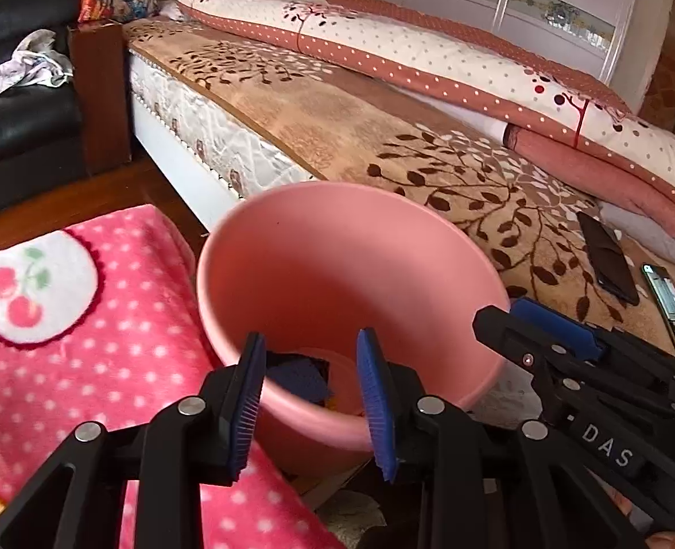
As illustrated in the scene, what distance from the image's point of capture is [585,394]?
8.7 cm

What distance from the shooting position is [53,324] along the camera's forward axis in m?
0.182

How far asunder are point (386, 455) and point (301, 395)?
0.298 meters

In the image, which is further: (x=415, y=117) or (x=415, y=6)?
(x=415, y=6)

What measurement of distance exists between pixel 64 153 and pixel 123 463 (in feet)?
4.087

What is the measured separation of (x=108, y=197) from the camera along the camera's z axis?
3.174 ft

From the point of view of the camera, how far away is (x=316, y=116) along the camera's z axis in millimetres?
467

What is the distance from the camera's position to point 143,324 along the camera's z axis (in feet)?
0.656

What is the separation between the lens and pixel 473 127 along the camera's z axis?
525mm

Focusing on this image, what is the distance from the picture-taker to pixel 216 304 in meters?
0.198

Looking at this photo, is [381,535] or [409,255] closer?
[409,255]

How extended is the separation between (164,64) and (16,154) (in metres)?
0.618

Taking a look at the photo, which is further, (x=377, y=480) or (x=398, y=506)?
(x=377, y=480)

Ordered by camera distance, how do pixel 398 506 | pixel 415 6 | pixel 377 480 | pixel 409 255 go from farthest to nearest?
pixel 415 6, pixel 377 480, pixel 398 506, pixel 409 255

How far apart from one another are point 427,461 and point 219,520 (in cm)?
13.2

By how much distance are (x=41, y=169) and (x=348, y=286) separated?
1.135 m

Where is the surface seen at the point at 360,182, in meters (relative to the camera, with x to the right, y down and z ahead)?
(0.027, -0.105, 0.394)

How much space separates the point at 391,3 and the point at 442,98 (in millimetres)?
1571

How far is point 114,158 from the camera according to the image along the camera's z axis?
1.027m

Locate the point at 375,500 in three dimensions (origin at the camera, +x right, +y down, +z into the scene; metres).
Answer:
(0.070, 0.378, 0.502)

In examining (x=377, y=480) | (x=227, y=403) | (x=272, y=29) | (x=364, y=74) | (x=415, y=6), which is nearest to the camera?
(x=227, y=403)

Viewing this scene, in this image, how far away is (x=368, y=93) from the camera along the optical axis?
55.0cm

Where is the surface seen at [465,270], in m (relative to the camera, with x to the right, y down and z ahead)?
(0.109, -0.002, 0.290)
